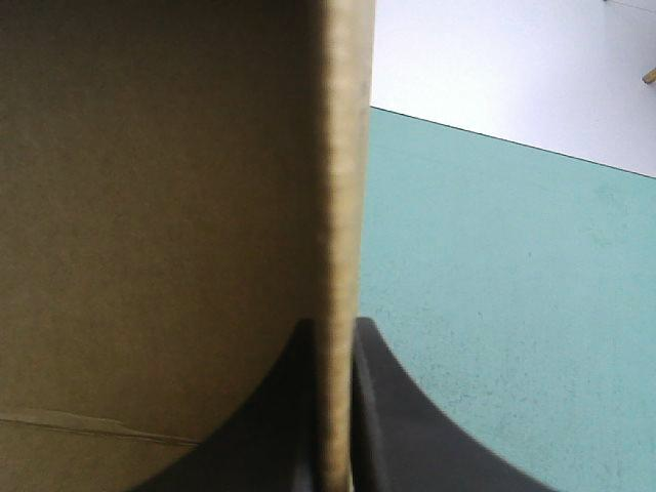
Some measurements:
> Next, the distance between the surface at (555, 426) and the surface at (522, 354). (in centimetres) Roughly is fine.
6 cm
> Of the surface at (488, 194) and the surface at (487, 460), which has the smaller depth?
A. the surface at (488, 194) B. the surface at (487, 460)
B.
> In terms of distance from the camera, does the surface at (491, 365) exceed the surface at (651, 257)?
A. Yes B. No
B.
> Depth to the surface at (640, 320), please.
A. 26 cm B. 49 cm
B.
